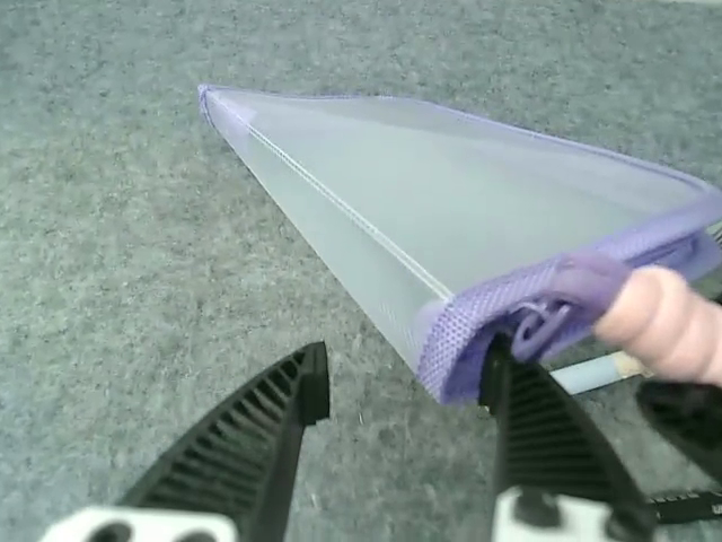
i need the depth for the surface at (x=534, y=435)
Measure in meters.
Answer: 0.088 meters
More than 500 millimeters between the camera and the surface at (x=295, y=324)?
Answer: nope
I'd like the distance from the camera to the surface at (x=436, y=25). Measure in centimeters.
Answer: 26.3 centimeters
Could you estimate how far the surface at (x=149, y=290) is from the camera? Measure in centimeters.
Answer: 20.6 centimeters
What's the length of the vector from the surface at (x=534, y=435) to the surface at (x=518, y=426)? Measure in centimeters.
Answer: 0.4 centimeters
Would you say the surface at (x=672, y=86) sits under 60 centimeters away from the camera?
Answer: yep
